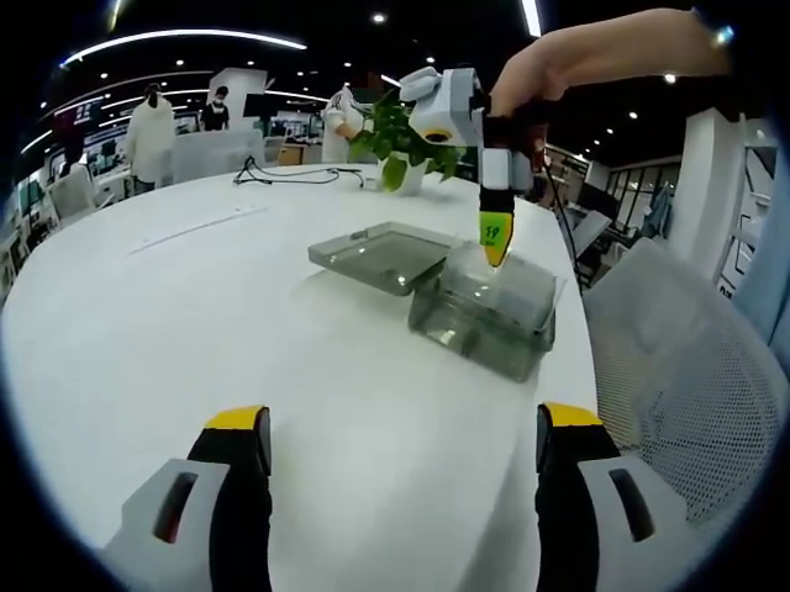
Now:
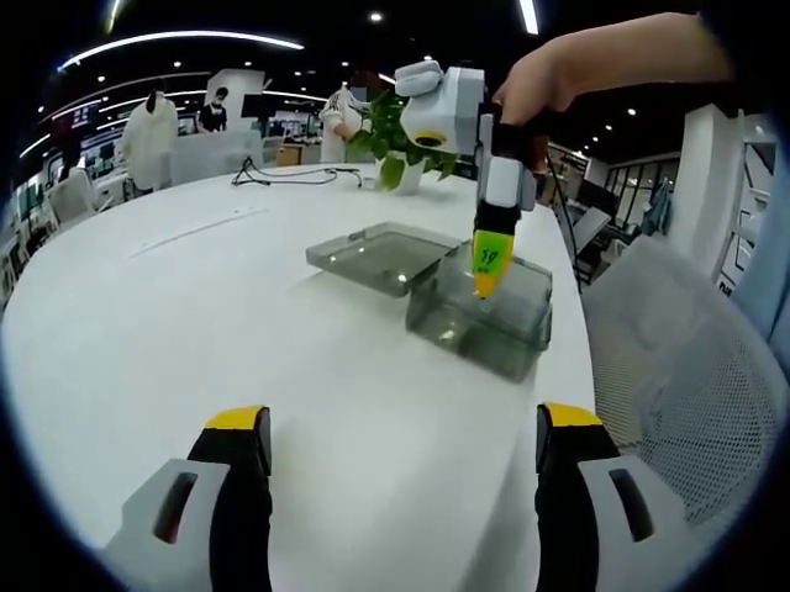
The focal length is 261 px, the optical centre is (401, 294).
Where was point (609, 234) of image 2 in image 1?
[609, 238]
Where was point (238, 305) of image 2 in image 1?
[239, 302]
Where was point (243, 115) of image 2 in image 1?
[245, 114]
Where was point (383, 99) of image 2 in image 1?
[385, 100]
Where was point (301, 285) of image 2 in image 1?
[303, 284]
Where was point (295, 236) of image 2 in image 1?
[297, 234]
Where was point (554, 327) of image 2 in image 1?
[558, 328]
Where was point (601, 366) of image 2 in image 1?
[603, 368]
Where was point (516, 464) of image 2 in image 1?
[517, 464]
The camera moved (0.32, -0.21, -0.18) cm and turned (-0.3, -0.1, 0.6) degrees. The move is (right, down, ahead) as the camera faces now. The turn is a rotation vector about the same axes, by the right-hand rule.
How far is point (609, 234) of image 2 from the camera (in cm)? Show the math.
Match in image 1: (609, 238)
Lens distortion: too large to triangulate
Depth ≈ 214.9 cm
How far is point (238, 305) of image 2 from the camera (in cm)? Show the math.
Match in image 1: (239, 302)
Lens distortion: too large to triangulate
Depth ≈ 20.7 cm
